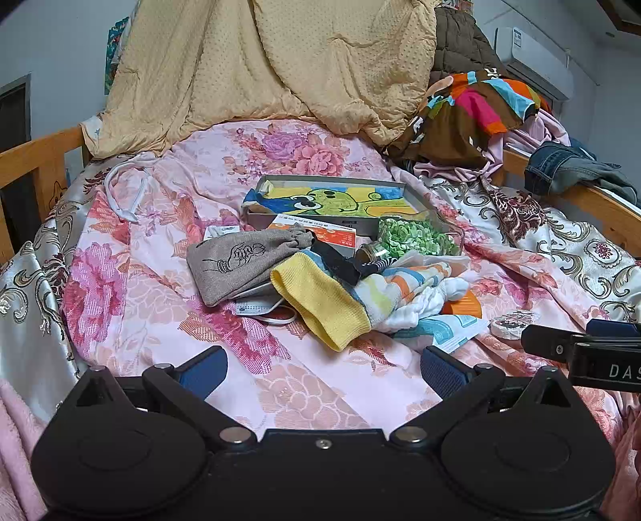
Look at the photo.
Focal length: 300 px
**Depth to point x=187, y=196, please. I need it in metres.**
0.428 m

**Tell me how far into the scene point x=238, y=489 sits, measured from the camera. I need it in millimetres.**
43 mm

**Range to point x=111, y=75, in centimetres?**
78.6 cm

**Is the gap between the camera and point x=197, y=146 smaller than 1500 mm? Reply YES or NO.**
YES

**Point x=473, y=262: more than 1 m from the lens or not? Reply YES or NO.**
NO

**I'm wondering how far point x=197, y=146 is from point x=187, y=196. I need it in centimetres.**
34.3 cm

